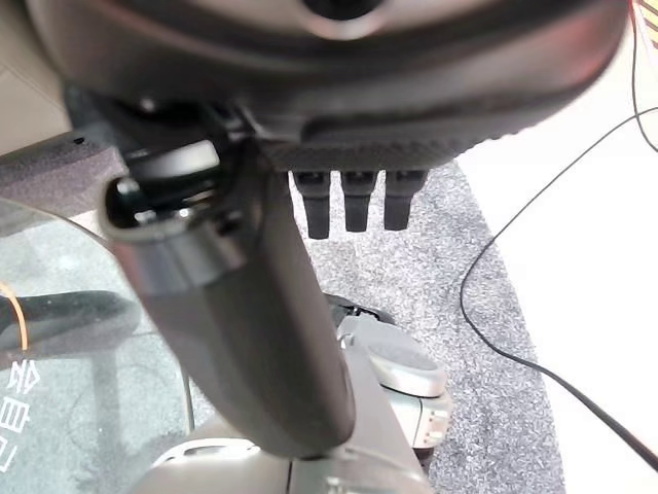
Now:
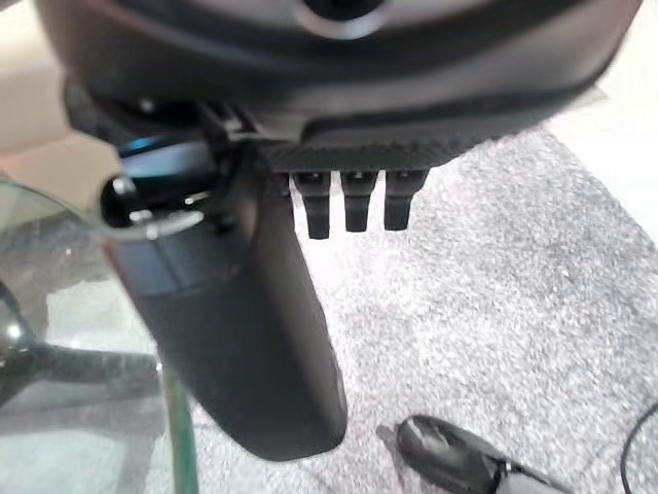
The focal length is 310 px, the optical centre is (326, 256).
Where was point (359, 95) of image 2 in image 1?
on the gripper
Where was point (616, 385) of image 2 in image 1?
[421, 254]
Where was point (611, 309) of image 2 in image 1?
[422, 206]
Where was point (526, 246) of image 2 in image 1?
hidden
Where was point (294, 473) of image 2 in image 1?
hidden
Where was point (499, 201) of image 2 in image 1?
hidden
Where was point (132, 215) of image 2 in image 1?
on the gripper
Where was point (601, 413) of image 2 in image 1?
[411, 272]
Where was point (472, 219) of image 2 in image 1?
hidden
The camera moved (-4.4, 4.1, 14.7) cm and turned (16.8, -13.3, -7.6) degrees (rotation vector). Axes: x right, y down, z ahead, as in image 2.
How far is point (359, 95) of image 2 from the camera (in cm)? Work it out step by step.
Same point in image 1: it moves with the camera, so can't triangulate
Depth by eye ≈ 5.0 cm
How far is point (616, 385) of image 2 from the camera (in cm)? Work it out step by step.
Same point in image 1: (421, 254)
Lens distortion: small
Corrected for the turn = (421, 254) rotated by (-16.8, 13.3, 7.6) degrees = (508, 373)
Shift in x = 508 - 616 = -108 px
Pixels from centre = 508 - 326 = 182 px
Depth = (focal length × move right - pixels from centre × move ahead) / shift = (310 × (-4.4) - 182 × 14.7) / (-108) = (-1364 - 2675.4) / (-108) = -4039.4 / (-108) = 37.4 cm
